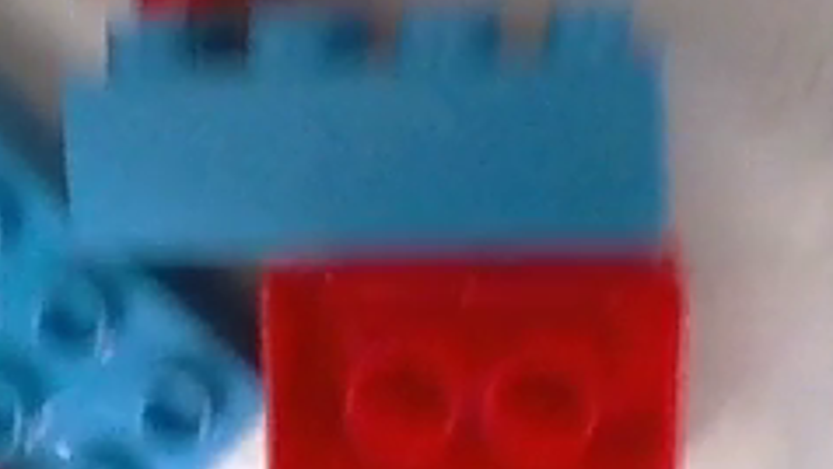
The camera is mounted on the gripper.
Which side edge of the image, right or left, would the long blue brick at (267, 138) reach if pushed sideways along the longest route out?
right
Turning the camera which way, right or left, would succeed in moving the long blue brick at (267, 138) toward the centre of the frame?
left
